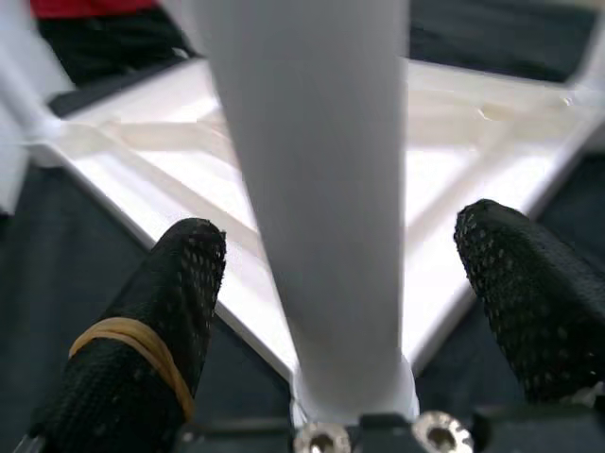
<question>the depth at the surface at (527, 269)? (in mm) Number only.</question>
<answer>72</answer>
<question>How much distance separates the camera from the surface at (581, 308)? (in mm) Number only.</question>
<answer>60</answer>
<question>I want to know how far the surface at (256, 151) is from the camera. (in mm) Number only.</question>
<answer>71</answer>
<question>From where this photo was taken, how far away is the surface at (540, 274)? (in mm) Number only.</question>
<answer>69</answer>
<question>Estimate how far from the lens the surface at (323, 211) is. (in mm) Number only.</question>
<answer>75</answer>
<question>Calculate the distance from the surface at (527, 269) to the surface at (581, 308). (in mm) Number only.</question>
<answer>13</answer>
